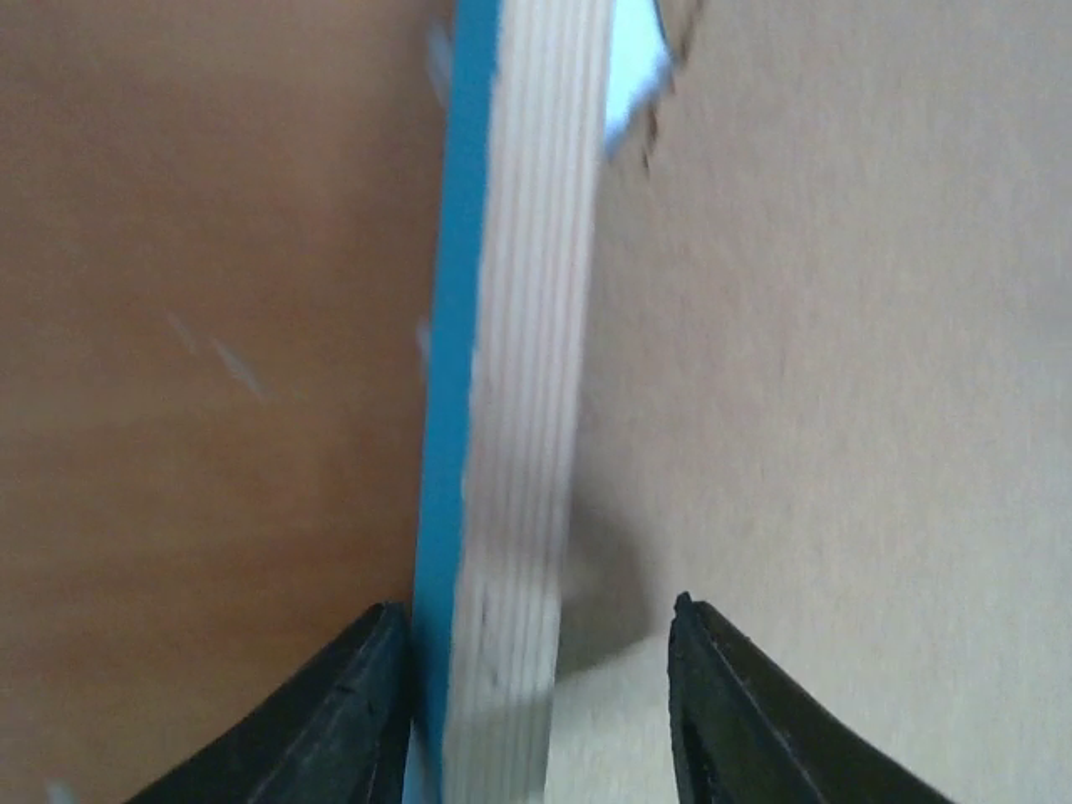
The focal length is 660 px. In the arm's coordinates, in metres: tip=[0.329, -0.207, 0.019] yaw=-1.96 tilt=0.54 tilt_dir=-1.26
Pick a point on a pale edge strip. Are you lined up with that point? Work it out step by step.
Pale edge strip: pixel (553, 41)
Where the gripper would land: (539, 644)
Offset right in the picture ≈ -0.002 m
Offset up in the picture ≈ 0.080 m
Picture right, in the arm's axes = (cos(yaw), sin(yaw)) = (cos(-1.96), sin(-1.96)) = (-0.379, -0.925)
Picture up, in the arm's axes = (-sin(yaw), cos(yaw)) = (0.925, -0.379)
Move = offset right × picture right + offset up × picture up = -0.002 × (-0.379, -0.925) + 0.080 × (0.925, -0.379) = (0.075, -0.028) m
New position = tip + move = (0.329, -0.207) + (0.075, -0.028) = (0.404, -0.235) m
Length of the move = √(0.075² + (-0.028)²) = 0.080 m
Lined up (within 0.02 m)? 0.080 ≥ 0.02, so no
